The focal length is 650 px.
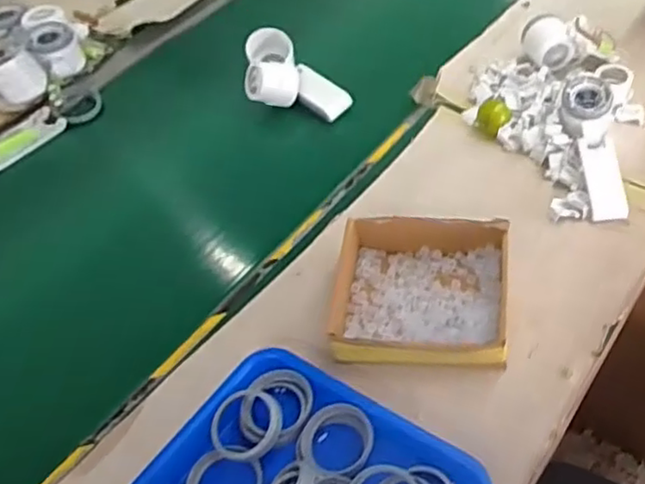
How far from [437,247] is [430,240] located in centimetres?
1.2

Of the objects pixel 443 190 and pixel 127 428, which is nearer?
pixel 127 428

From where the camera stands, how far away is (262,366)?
61.5 centimetres

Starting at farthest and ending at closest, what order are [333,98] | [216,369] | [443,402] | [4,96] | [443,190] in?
[4,96] → [333,98] → [443,190] → [216,369] → [443,402]

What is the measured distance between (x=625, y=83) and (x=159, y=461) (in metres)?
0.67

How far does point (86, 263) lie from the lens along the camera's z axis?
962 millimetres

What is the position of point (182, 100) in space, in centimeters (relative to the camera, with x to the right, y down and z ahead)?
(-20.3, -21.3, 104.9)

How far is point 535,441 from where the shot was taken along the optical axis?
0.54 m

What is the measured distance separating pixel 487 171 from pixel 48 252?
57.9 cm

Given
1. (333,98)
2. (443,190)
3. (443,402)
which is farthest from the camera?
(333,98)

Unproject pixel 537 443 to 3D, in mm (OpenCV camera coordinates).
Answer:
(185, 174, 535)

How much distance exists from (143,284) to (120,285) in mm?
31

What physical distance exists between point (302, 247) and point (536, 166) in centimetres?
28.7

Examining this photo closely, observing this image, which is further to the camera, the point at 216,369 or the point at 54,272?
the point at 54,272

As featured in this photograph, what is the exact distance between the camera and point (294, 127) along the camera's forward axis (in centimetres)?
93.2

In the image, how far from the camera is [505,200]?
2.353ft

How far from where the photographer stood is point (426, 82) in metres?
0.86

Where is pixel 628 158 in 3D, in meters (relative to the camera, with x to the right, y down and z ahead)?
(0.360, -0.100, 0.720)

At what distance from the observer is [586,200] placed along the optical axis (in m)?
0.68

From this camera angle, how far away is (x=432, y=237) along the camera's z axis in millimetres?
649

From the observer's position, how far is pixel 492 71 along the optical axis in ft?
2.74

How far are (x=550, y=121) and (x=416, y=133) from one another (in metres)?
0.17

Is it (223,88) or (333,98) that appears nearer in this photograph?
(333,98)
